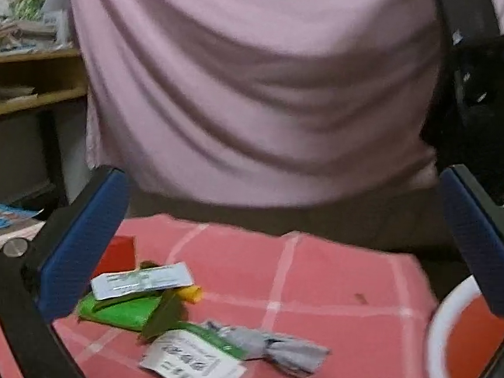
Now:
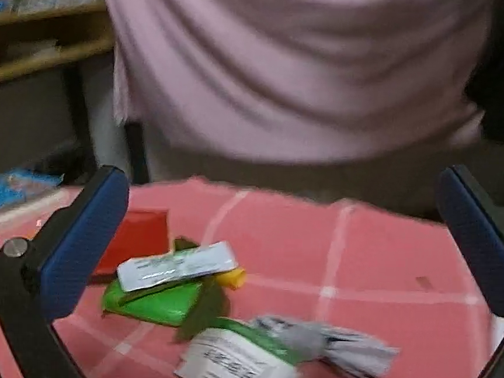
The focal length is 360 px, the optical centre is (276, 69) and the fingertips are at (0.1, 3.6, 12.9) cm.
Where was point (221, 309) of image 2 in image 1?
[180, 317]
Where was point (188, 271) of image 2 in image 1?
[152, 284]
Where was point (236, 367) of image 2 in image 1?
[189, 358]
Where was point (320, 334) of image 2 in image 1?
[263, 336]
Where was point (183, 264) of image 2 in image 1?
[148, 279]
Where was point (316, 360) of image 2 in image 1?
[260, 358]
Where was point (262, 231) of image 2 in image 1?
[217, 256]
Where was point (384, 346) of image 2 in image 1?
[318, 347]
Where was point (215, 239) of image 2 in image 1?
[176, 261]
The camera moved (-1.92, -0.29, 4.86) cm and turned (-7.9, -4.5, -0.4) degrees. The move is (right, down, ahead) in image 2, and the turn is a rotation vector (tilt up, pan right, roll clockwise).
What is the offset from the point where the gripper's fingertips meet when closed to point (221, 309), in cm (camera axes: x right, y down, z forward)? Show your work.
Match in image 1: (180, 317)
Lens distortion: too large to triangulate
Depth by eye ≈ 18.5 cm
Right of the camera ≈ -3.4 cm
Down from the camera ≈ 14.9 cm
Offset = (right, down, depth) − fingertips = (-3.4, 14.9, 18.5) − (0.1, 3.6, 12.9) = (-3.5, 11.3, 5.6) cm
Would the fingertips close on that exact spot? no
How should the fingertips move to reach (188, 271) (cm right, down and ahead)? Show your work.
Match in image 1: (152, 284)
Lens distortion: too large to triangulate
Depth by eye ≈ 20.6 cm
Right of the camera ≈ -5.8 cm
Down from the camera ≈ 13.4 cm
Offset = (right, down, depth) − fingertips = (-5.8, 13.4, 20.6) − (0.1, 3.6, 12.9) = (-5.9, 9.8, 7.7) cm
Would the fingertips close on that exact spot? no
